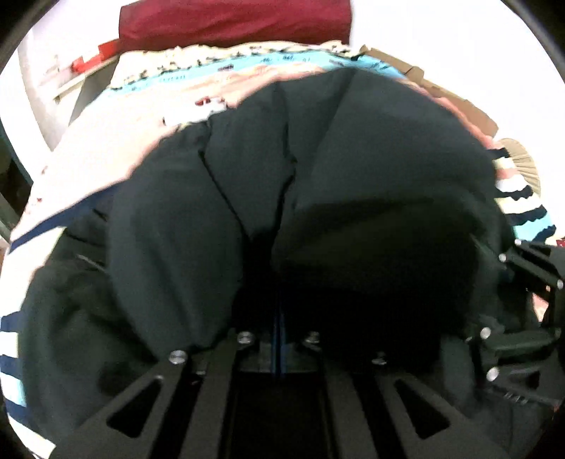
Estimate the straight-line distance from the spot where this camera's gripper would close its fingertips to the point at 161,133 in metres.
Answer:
0.360

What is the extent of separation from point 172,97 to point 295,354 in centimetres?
66.0

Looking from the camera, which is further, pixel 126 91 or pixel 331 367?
pixel 126 91

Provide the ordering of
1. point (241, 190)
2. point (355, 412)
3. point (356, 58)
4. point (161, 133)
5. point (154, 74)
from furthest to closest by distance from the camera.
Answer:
point (356, 58) > point (154, 74) > point (161, 133) > point (241, 190) > point (355, 412)

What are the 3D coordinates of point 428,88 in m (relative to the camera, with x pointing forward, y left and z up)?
(0.643, -0.697, 0.696)

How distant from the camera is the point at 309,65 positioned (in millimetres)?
669

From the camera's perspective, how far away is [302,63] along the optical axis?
0.681 meters

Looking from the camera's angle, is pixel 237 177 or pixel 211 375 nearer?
pixel 211 375

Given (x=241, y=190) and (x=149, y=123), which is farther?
(x=149, y=123)

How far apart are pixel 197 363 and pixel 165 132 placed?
0.387 m

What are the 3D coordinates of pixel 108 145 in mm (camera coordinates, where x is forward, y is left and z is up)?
(304, 340, 183)

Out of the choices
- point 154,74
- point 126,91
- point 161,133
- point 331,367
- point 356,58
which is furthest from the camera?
point 356,58

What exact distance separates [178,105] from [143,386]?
1.833 feet

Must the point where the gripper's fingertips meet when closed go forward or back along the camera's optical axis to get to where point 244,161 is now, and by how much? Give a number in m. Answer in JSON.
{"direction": "back", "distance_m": 0.020}

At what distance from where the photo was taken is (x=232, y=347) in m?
0.073

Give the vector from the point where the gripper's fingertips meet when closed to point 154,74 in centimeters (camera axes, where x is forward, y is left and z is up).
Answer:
(51.2, 55.6, 76.6)

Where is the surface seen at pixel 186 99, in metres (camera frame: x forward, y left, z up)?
(0.440, 0.238, 0.357)

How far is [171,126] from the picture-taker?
13.12 inches

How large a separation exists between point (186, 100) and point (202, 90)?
0.075m

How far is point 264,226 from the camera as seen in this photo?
10.8cm

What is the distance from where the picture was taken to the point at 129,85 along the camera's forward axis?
1.959 ft

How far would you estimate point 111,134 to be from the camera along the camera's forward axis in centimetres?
33.6

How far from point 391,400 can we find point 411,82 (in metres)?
1.161

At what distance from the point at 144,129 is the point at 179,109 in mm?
99

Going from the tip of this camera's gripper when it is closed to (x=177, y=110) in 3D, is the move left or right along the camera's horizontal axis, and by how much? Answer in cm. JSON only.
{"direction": "left", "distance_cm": 22.6}

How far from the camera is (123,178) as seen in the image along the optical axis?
0.244 meters

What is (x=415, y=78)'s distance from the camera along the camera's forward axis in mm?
693
